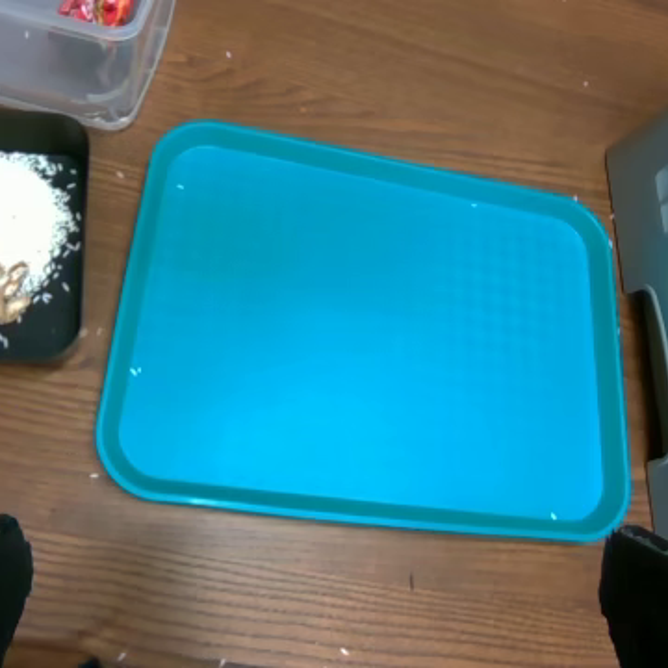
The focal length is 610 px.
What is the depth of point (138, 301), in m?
0.45
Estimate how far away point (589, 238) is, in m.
0.56
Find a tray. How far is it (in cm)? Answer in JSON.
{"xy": [362, 379], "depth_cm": 47.3}
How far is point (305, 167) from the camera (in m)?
0.52
